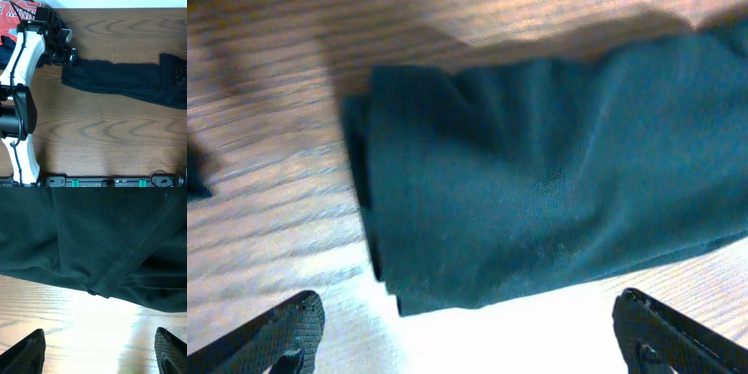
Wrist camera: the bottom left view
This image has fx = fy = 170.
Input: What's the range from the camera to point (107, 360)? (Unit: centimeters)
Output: 28.9 centimeters.
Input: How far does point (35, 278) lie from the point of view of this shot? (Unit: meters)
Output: Around 0.215 meters.
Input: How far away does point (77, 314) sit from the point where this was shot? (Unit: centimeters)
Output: Point (77, 314) sits about 25.2 centimeters away.
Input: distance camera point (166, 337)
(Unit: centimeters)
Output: 8.0 centimeters or so.
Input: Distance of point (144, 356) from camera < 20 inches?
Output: yes
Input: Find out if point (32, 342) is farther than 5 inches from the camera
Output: no
